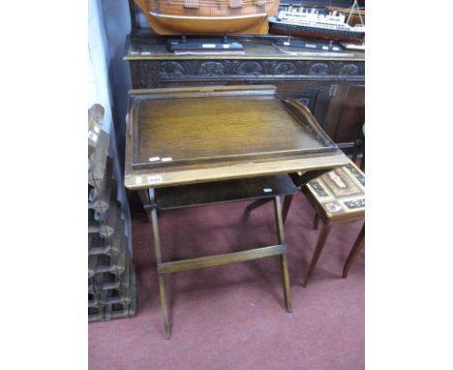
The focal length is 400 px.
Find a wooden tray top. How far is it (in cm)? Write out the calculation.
Position in the image: (218, 135)
Edge pixels: (127, 138), (324, 133)
Apparent size = √((324 − 127)² + (138 − 133)²) = 197 px
Actual size ≈ 61.8 cm
Depth = focal length × actual size ÷ apparent size = 400 × 61.8 ÷ 197 = 125.5 cm
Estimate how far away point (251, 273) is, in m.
1.668
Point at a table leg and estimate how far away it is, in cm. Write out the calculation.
Position in the image: (159, 262)
Edge pixels: (151, 189), (168, 338)
Apparent size = √((168 − 151)² + (338 − 189)²) = 150 px
Actual size ≈ 49.8 cm
Depth = focal length × actual size ÷ apparent size = 400 × 49.8 ÷ 150 = 132.8 cm
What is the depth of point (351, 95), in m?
1.969
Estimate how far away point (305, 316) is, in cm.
151.7
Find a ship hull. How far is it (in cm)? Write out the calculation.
Position in the image: (209, 24)
Edge pixels: (152, 24), (267, 24)
Apparent size = 267 − 152 = 115 px
Actual size ≈ 45.3 cm
Depth = focal length × actual size ÷ apparent size = 400 × 45.3 ÷ 115 = 157.6 cm
